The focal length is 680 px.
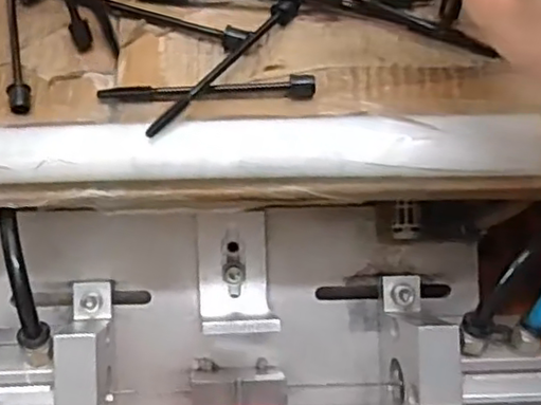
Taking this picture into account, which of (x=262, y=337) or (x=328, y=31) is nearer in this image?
(x=328, y=31)

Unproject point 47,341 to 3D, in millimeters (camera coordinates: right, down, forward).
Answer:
(-102, 64, 305)

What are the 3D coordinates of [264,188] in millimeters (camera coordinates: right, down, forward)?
(-3, -6, 304)

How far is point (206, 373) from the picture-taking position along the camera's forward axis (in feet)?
1.221

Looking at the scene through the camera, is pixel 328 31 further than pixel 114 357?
No

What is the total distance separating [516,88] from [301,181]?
0.109m

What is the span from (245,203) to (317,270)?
91mm

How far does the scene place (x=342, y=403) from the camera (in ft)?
1.251

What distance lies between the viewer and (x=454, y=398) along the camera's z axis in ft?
1.050

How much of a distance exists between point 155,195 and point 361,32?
12.7cm

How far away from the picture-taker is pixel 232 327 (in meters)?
0.317

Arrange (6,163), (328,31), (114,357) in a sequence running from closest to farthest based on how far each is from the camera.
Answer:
(6,163)
(328,31)
(114,357)

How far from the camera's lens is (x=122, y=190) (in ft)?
0.991

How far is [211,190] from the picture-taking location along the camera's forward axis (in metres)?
0.304

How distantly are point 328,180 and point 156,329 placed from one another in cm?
13.9

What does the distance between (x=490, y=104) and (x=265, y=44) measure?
0.354 feet

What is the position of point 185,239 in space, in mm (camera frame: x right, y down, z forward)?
(-47, 21, 374)

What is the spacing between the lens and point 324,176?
0.994 feet

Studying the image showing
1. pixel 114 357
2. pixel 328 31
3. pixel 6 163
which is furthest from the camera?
pixel 114 357

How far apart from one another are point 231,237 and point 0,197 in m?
0.129

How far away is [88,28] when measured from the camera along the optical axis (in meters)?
0.321

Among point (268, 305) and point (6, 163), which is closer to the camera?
point (6, 163)

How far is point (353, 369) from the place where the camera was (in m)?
0.381
